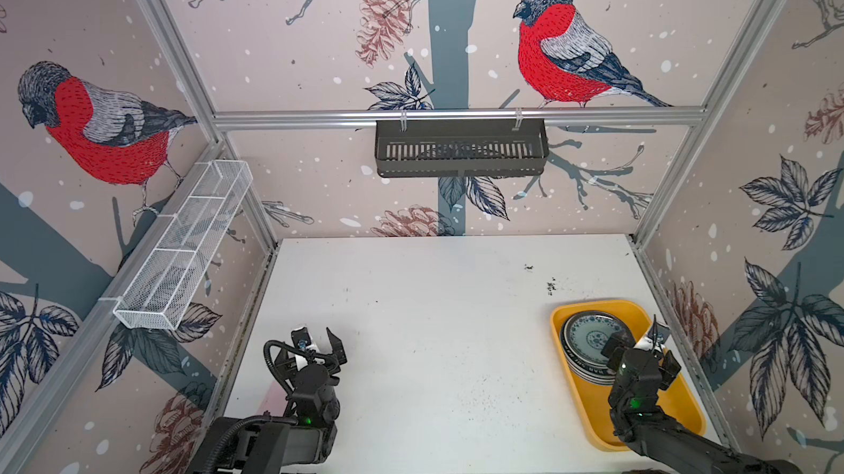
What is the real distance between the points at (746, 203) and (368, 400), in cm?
93.2
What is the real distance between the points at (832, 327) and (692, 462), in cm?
37.3
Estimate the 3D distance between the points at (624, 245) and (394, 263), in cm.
72.5
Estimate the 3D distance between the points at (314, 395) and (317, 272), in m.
0.563
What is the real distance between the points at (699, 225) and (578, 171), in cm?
33.1
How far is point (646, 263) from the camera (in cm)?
122.5
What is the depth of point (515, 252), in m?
1.197
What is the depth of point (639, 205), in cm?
118.3
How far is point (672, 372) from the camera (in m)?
0.775
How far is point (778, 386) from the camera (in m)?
0.758
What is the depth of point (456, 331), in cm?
101.9
